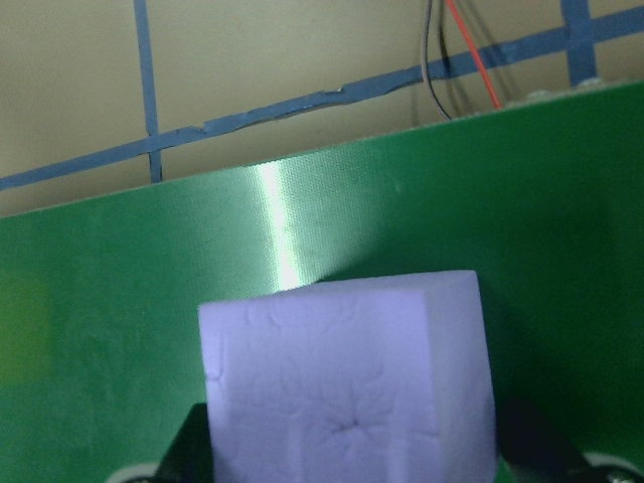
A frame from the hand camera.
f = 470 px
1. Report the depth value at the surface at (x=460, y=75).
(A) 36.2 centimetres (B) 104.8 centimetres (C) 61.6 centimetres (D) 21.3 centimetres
(D) 21.3 centimetres
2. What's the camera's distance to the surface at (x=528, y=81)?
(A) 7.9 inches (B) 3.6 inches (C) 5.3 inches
(A) 7.9 inches
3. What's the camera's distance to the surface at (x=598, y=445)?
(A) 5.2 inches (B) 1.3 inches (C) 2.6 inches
(A) 5.2 inches
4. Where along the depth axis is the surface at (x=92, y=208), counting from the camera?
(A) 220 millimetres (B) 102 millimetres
(A) 220 millimetres
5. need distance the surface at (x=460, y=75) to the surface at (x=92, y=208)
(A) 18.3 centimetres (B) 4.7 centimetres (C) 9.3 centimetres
(A) 18.3 centimetres
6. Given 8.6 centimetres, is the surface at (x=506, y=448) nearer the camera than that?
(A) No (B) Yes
(A) No
